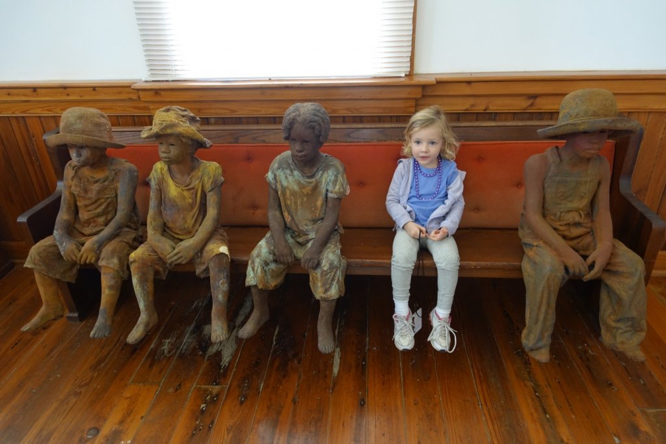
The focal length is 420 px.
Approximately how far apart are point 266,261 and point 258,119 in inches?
42.0

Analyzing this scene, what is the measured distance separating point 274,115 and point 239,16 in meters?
0.61

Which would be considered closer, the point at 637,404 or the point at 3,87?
the point at 637,404

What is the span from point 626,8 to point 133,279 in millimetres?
3063

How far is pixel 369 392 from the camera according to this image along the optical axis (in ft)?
6.52

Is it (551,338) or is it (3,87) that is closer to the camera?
(551,338)

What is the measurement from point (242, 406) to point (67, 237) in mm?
1324

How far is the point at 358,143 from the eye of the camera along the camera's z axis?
252 cm

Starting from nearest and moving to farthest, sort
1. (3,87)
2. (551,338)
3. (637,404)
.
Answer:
(637,404) → (551,338) → (3,87)

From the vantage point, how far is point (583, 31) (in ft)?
7.90

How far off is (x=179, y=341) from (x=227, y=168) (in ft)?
3.49

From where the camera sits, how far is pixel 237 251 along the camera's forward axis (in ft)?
7.59

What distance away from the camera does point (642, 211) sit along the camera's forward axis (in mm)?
2125

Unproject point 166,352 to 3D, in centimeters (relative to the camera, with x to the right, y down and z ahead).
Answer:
(-90, 71, 228)

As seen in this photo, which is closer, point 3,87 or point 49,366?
point 49,366

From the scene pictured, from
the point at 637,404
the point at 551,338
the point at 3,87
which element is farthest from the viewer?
the point at 3,87

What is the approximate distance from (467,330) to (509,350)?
24cm

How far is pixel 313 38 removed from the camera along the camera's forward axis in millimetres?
2533

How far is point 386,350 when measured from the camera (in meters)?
2.24

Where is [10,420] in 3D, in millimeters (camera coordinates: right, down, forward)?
(-1466, 904, 1899)

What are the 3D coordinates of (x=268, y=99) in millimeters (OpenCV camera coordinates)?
(-402, -772, 2627)

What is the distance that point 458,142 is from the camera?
229 cm

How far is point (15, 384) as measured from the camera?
6.88 ft
